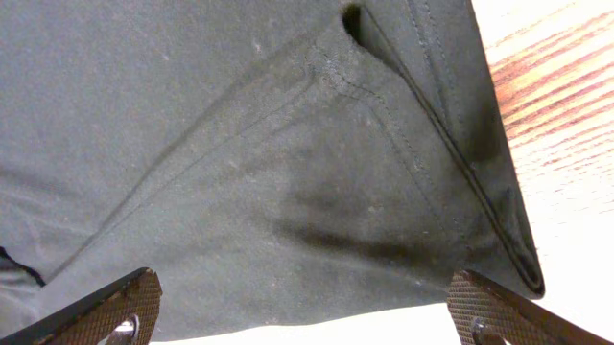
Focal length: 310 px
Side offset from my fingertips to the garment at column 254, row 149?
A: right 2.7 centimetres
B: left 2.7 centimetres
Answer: B
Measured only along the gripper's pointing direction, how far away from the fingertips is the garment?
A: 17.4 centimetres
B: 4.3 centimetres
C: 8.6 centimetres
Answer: C
